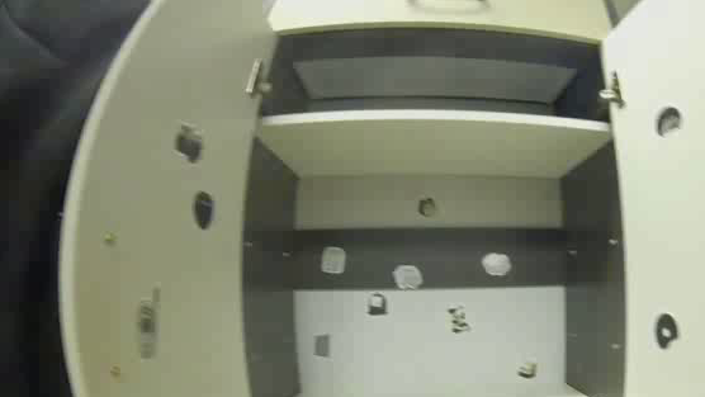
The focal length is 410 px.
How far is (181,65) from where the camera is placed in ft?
1.08

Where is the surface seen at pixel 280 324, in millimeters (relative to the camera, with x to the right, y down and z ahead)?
(-125, 219, 625)

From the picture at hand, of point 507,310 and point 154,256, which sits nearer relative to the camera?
point 154,256

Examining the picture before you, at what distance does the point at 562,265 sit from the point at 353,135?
42.9 centimetres

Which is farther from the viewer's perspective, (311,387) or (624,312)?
(311,387)

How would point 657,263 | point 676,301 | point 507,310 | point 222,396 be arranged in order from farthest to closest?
point 507,310
point 222,396
point 657,263
point 676,301

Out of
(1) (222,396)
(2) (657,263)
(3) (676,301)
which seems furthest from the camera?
(1) (222,396)

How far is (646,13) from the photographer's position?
13.03 inches

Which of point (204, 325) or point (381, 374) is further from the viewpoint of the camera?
point (381, 374)

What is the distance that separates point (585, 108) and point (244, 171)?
48.1 cm

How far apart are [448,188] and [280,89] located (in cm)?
34.2

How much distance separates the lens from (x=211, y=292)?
38.2cm

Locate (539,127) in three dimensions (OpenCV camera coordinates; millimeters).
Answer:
(226, -110, 469)

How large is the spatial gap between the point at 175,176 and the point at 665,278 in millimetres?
459

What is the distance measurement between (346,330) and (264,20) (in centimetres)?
56.4

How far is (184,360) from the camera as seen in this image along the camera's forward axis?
1.011ft

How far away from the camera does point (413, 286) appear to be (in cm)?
66.1

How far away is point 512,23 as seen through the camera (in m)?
0.48

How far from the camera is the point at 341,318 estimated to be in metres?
0.67

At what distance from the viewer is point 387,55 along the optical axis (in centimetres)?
60.9

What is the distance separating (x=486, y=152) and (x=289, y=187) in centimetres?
34.0

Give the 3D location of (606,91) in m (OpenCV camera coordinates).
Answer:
(0.302, -0.172, 0.429)

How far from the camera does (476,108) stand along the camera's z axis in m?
0.72
